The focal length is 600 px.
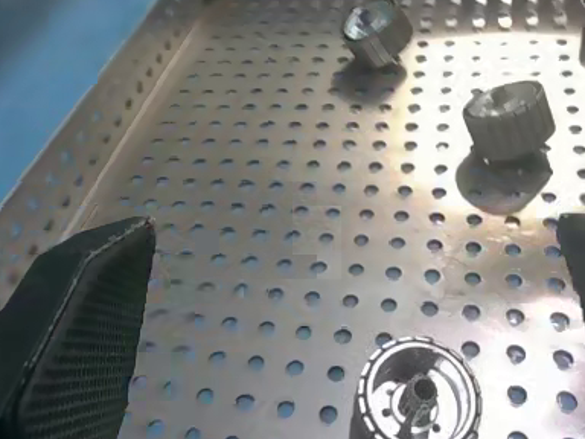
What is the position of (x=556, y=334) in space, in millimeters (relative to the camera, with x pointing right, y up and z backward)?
(91, -40, -209)

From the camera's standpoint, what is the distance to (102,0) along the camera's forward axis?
452 mm

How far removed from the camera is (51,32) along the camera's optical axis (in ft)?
1.406

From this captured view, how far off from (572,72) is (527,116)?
77 millimetres

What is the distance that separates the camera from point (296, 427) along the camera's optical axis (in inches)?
7.96

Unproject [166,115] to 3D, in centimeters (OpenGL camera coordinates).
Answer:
(-7.2, 5.9, -33.8)

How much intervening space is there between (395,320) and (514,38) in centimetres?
19.8

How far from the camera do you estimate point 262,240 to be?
26.2cm

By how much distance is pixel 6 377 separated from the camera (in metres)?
0.062

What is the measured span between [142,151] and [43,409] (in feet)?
0.871

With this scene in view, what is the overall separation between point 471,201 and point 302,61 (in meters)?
0.148

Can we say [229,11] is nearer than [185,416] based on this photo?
No

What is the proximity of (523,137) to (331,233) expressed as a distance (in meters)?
0.092

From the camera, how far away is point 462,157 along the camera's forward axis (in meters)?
0.276

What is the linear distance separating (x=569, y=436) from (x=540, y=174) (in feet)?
0.383

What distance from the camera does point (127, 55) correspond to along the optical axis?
0.330 m

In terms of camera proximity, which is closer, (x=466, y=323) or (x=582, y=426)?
(x=582, y=426)

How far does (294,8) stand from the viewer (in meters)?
0.399

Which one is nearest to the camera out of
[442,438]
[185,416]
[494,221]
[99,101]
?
[442,438]

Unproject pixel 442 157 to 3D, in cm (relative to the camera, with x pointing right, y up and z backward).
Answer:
(6.9, 2.9, -27.8)

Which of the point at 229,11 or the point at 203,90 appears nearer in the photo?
the point at 203,90

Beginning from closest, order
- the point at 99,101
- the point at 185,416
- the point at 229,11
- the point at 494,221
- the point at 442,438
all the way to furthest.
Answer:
the point at 442,438 < the point at 185,416 < the point at 494,221 < the point at 99,101 < the point at 229,11

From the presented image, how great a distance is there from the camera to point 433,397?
182mm
